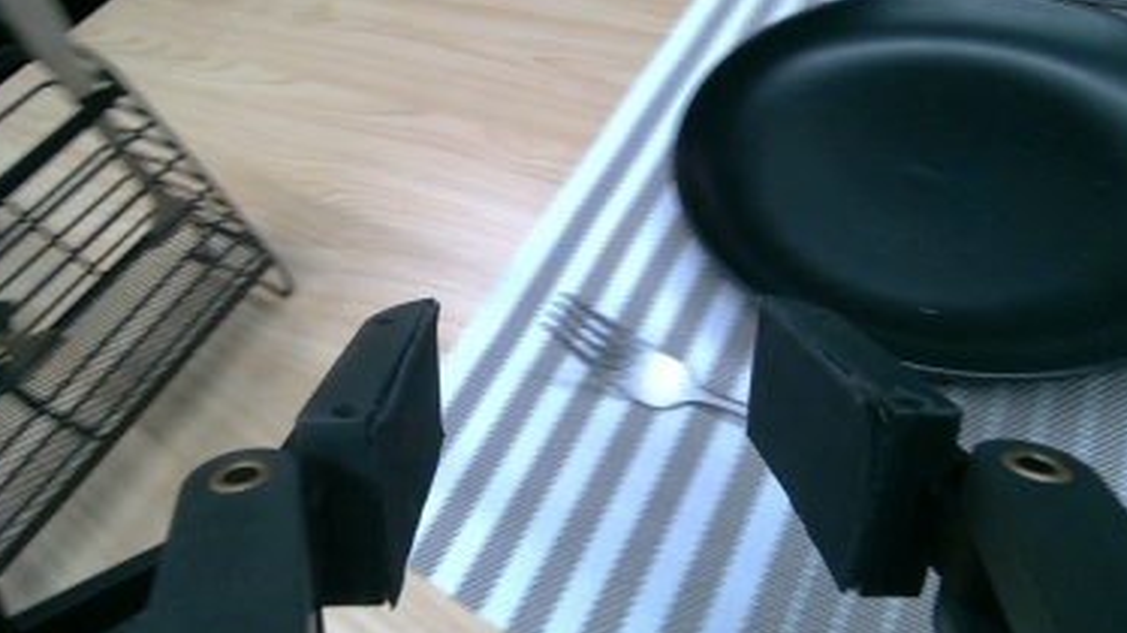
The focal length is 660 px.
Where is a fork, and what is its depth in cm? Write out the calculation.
Location: (631, 360)
Edge pixels: (544, 312), (699, 406)
Size in the image = √((699 − 544)² + (406 − 312)²) = 181 px
True size ≈ 7.8 cm
Distance from the camera = focal length × true size / size in the image = 660 × 7.8 / 181 = 28.4 cm
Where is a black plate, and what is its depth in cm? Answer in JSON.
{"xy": [962, 167], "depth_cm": 27.3}
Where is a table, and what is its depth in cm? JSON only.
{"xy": [405, 61], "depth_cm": 41.5}
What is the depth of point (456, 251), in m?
0.319
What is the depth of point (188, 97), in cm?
44.7
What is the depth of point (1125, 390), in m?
0.221
